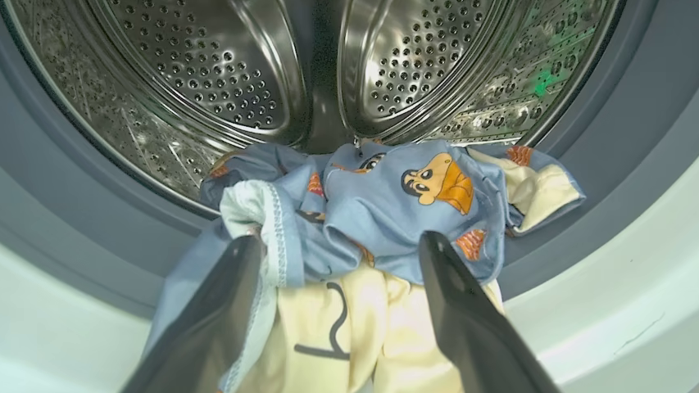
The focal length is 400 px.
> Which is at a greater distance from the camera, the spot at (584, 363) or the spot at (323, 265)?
the spot at (584, 363)
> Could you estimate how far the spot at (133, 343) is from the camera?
about 19.4cm
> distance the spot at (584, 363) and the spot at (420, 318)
about 13.4cm
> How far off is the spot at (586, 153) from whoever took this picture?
about 20.5cm
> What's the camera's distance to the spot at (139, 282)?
about 18.5cm
